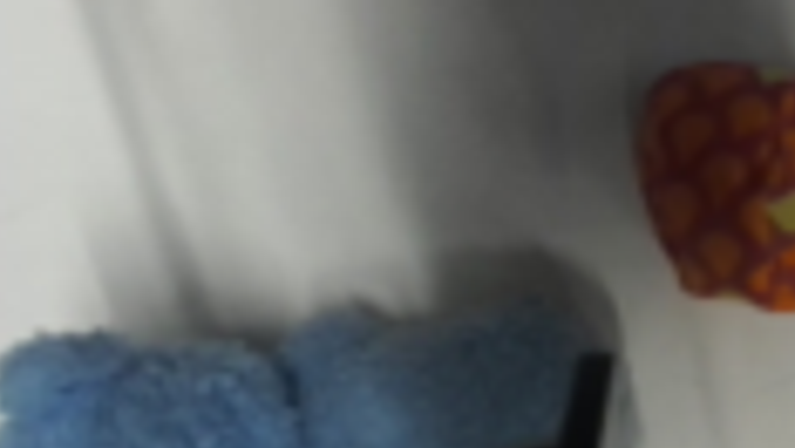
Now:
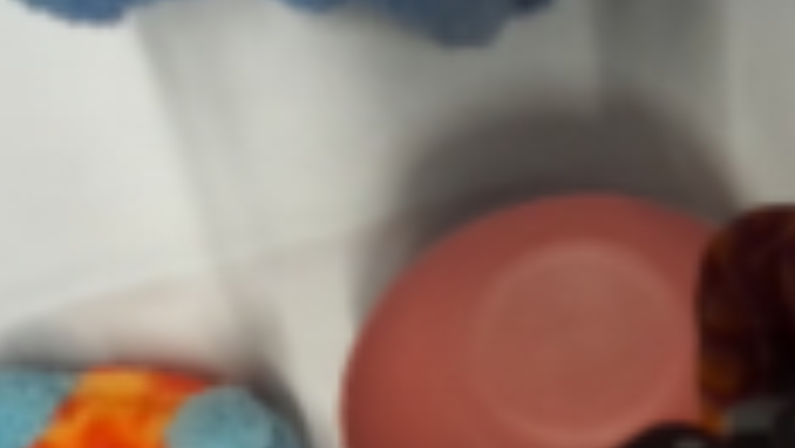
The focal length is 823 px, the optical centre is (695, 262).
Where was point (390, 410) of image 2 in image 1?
out of view
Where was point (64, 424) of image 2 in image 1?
out of view
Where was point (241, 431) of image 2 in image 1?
out of view
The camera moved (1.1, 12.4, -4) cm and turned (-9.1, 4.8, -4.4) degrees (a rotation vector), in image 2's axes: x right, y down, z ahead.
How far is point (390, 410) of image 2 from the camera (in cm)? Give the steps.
Same point in image 1: out of view, so can't triangulate
Estimated depth ≈ 31.0 cm
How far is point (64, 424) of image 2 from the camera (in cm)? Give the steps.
Same point in image 1: out of view, so can't triangulate
Estimated depth ≈ 29.0 cm
